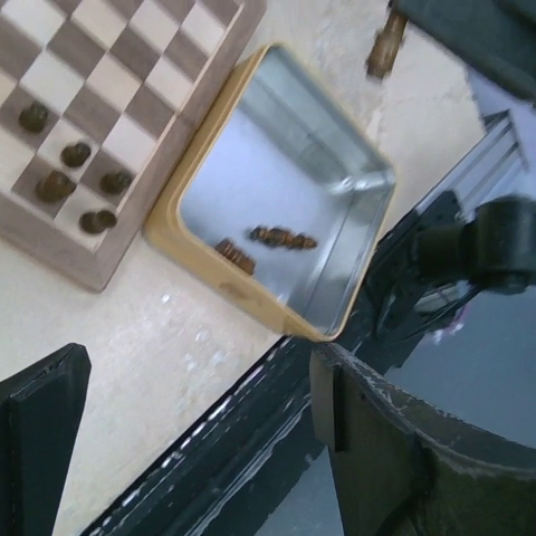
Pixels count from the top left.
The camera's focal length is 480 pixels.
(1) At what distance from the camera does the dark brown pawn located at (54, 189) appear?
1. 445mm
2. 106mm
3. 276mm
4. 171mm
Solution: 3
(2) lateral delta fingertips to the dark brown pawn located at (54, 189)
1. left by 94mm
2. right by 94mm
Solution: 1
(3) Quick one: depth of the board located at (123, 61)?
1. 1409mm
2. 331mm
3. 683mm
Solution: 2
(4) Should the end effector go left or right so it's aligned with the board located at (123, 61)?
1. left
2. right
Solution: 1
